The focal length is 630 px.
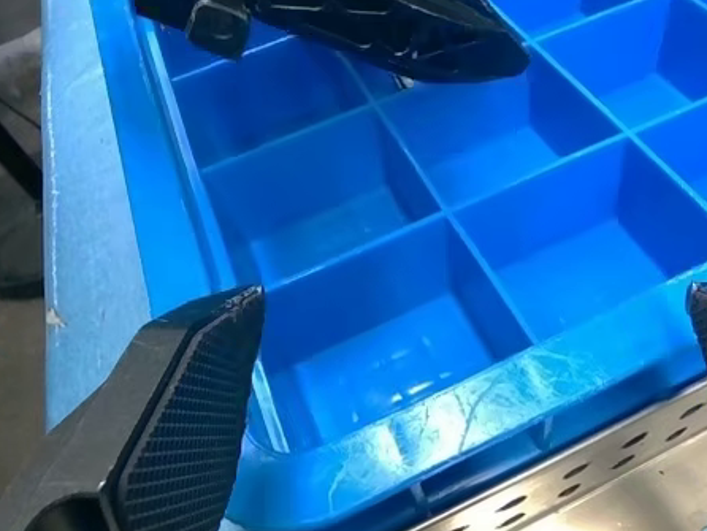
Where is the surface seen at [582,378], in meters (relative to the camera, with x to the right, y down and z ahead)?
(0.040, 0.020, 0.107)

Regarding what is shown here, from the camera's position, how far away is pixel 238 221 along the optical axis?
201mm

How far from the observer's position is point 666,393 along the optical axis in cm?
12.4

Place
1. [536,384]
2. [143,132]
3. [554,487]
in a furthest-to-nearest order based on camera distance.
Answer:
1. [143,132]
2. [554,487]
3. [536,384]

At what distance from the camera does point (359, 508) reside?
0.101 m

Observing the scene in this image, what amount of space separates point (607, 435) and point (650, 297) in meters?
0.031

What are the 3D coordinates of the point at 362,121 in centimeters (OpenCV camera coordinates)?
(0.3, -4.3, 18.8)

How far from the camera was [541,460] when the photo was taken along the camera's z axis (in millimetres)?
124

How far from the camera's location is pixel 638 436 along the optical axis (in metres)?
0.136

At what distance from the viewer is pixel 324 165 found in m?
0.196

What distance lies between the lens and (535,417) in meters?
0.105

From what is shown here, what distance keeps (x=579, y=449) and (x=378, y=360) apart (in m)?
0.066

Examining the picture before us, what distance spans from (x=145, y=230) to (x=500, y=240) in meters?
0.093

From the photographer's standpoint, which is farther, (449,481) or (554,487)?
(554,487)

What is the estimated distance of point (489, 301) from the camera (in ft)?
0.511

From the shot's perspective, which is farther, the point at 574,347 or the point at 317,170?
the point at 317,170

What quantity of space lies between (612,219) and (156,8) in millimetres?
140

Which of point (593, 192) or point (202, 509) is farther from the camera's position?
point (593, 192)

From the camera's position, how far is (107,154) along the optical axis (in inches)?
10.47

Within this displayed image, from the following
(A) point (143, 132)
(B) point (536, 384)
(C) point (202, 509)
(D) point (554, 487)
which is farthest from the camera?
(A) point (143, 132)

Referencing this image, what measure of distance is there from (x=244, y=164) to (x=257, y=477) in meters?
0.103

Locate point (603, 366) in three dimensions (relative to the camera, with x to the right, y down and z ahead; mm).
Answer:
(44, 18, 107)

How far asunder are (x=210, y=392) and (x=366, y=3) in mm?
112
